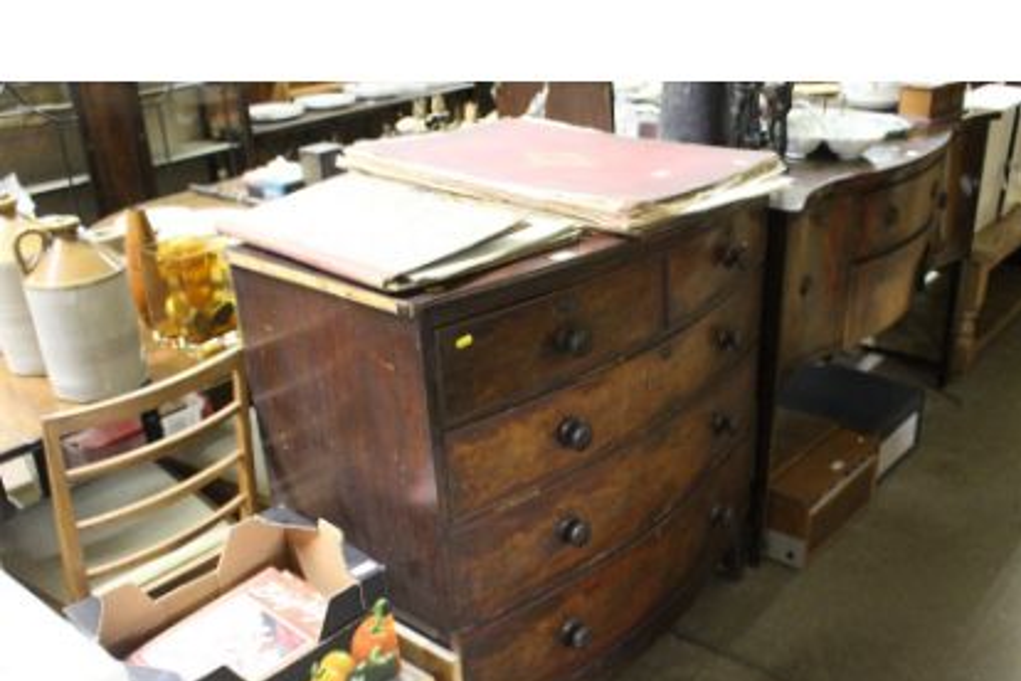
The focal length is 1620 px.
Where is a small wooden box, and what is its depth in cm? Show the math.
Pixel: (820, 494)
Edges: (770, 556), (864, 435)
Apparent size = √((864 - 770)² + (556 - 435)²) = 153 px
True size ≈ 37.2 cm
Distance from the camera = focal length · true size / apparent size = 1620 · 37.2 / 153 = 393.9 cm
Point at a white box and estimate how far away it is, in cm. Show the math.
Pixel: (1004, 146)
Edges: (995, 220), (1012, 87)
Apparent size = √((1012 - 995)² + (220 - 87)²) = 134 px
True size ≈ 39.2 cm
Distance from the camera = focal length · true size / apparent size = 1620 · 39.2 / 134 = 473.9 cm
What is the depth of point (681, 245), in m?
3.010
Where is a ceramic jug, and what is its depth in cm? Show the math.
Pixel: (80, 312)
Edges: (45, 218), (112, 393)
Apparent size = √((112 - 45)² + (393 - 218)²) = 187 px
True size ≈ 33.9 cm
Distance from the camera = focal length · true size / apparent size = 1620 · 33.9 / 187 = 293.7 cm
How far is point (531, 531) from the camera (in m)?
2.939
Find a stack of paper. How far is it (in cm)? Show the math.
Pixel: (575, 169)
Edges: (348, 154), (778, 183)
Apparent size = √((778 - 348)² + (183 - 154)²) = 431 px
True size ≈ 79.4 cm
Distance from the camera = focal length · true size / apparent size = 1620 · 79.4 / 431 = 298.4 cm
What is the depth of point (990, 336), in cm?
522.2
